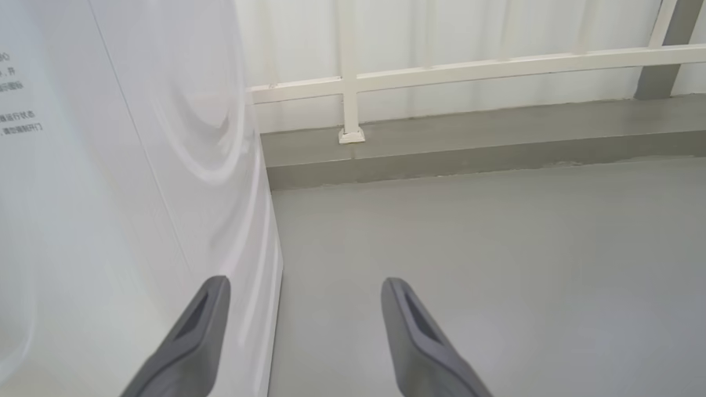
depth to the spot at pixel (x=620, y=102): 114cm
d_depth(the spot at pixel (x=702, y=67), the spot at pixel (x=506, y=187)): 17cm
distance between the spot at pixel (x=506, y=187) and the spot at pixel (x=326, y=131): 48cm
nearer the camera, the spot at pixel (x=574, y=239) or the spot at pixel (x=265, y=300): the spot at pixel (x=265, y=300)
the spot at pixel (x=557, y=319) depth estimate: 62cm
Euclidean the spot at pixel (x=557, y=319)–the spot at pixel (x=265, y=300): 45cm
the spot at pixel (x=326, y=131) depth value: 109cm
